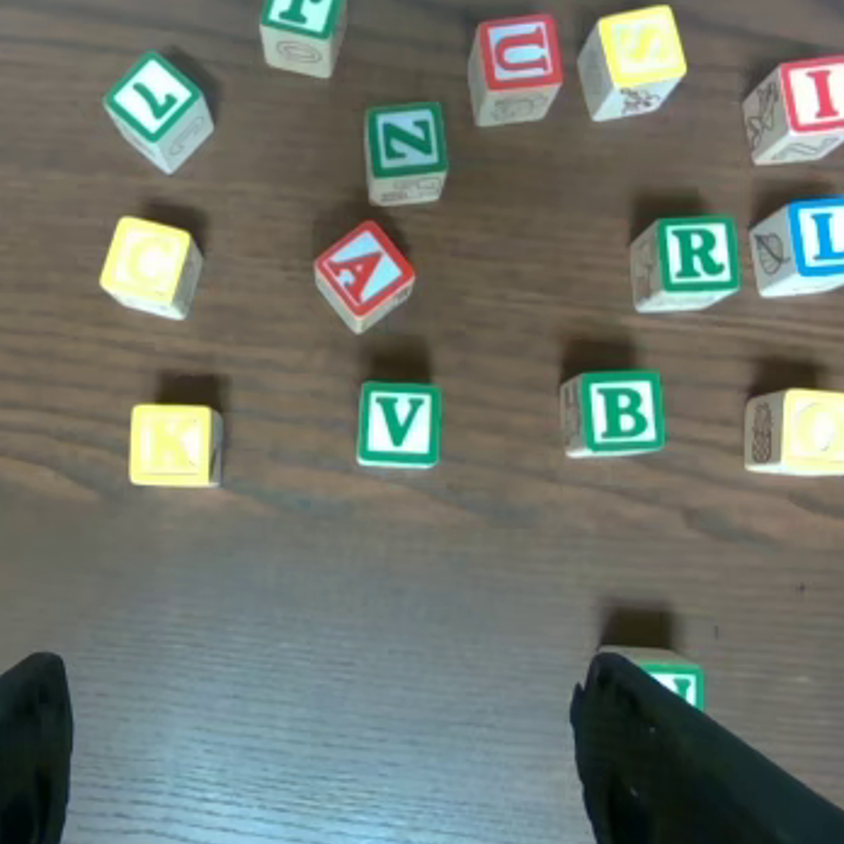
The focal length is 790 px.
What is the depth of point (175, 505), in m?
0.327
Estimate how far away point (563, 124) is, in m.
0.337
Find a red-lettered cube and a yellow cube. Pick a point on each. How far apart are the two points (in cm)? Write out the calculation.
Red-lettered cube: at (367, 277), depth ≈ 30.3 cm
Yellow cube: at (178, 432), depth ≈ 30.0 cm
Gap in the image plane ≈ 9.3 cm
Depth gap = 30.3 - 30.0 = 0.3 cm
Total distance = √(gap in the image plane² + depth gap²) = √(9.3² + 0.3²) = 9.3 cm
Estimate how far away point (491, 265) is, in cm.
33.2
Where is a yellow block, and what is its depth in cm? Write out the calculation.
Pixel: (641, 44)
Opposite edges: (607, 55), (680, 39)
Apparent size = √((680 - 607)² + (55 - 39)²) = 75 px
Actual size ≈ 2.9 cm
Depth = focal length · actual size / apparent size = 790 · 2.9 / 75 = 30.5 cm
